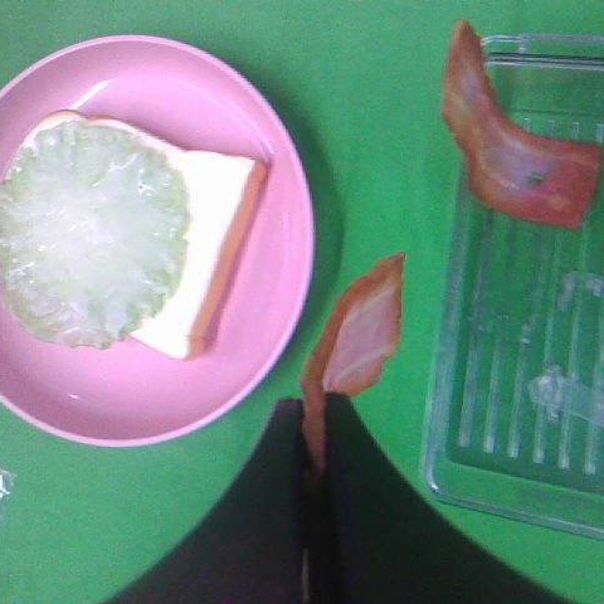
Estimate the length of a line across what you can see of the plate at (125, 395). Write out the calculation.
Real size ~ 20.6 cm
Edges: (123, 35), (123, 444)
Size in pixels = 444 - 35 = 409 px
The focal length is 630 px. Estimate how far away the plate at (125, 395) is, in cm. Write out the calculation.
Depth = focal length * real size / size in pixels = 630 * 20.6 / 409 = 31.7 cm
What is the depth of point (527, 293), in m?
0.300
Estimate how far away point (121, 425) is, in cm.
31.7
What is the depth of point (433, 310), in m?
0.310
